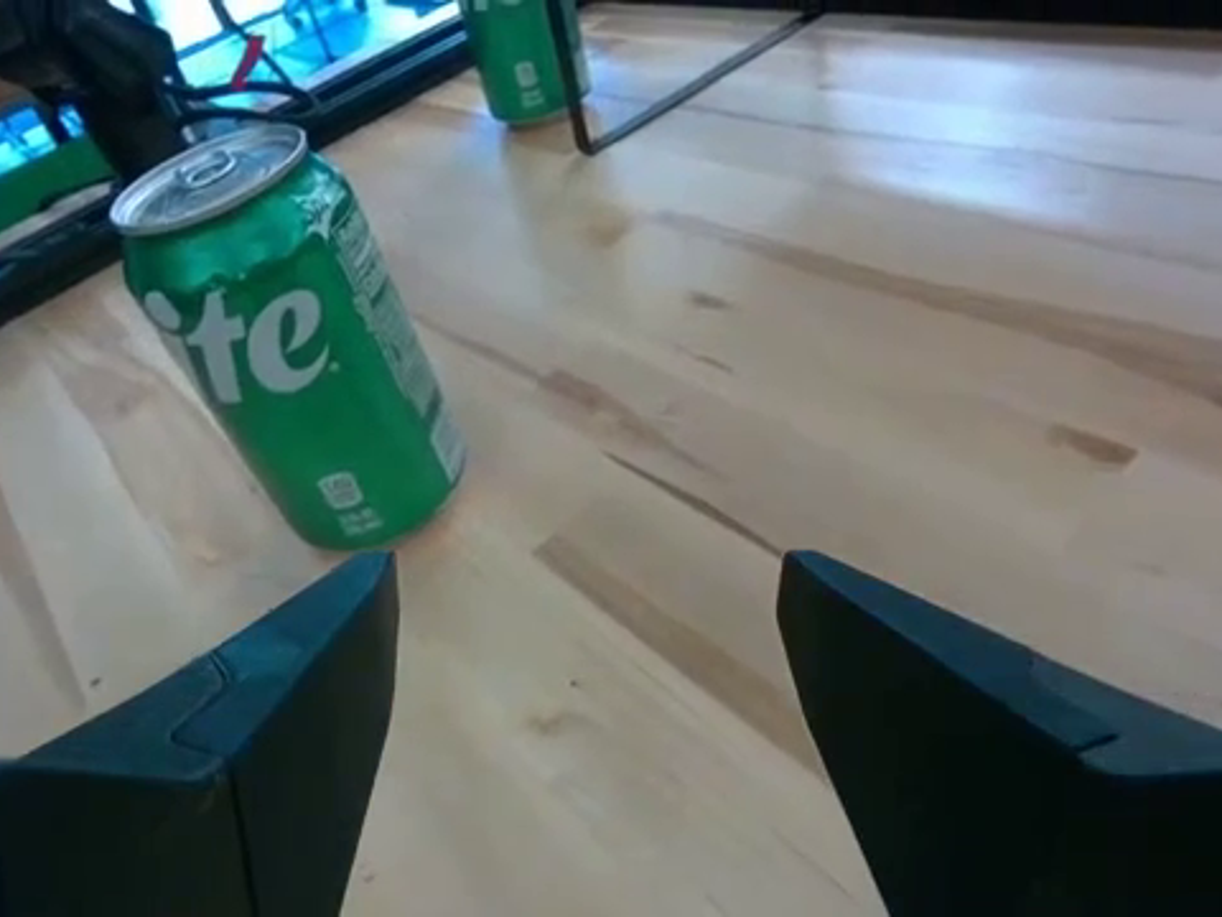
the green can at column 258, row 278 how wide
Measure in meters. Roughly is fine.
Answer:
0.06 metres
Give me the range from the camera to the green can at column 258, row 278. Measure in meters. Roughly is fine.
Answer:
0.20 metres
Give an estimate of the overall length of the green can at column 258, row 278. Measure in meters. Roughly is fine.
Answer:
0.13 metres
